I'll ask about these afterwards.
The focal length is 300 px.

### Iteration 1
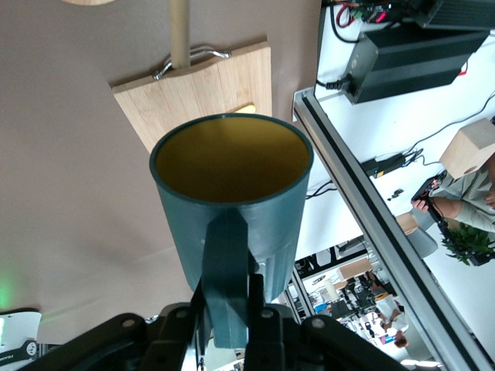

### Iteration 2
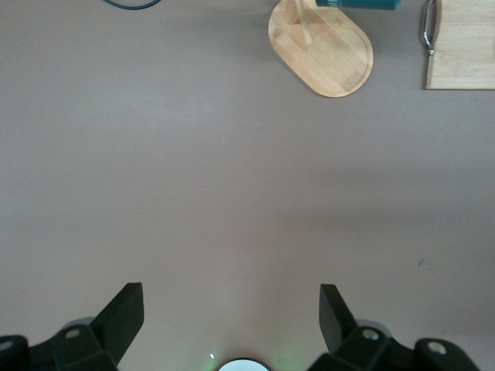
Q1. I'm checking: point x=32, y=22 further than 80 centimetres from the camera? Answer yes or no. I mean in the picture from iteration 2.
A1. no

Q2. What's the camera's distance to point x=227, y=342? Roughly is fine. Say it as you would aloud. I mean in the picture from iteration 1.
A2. fourteen centimetres

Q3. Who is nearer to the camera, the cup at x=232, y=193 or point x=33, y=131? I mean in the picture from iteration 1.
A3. the cup at x=232, y=193

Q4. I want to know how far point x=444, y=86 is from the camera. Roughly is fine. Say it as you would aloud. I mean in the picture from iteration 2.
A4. fifty-six centimetres

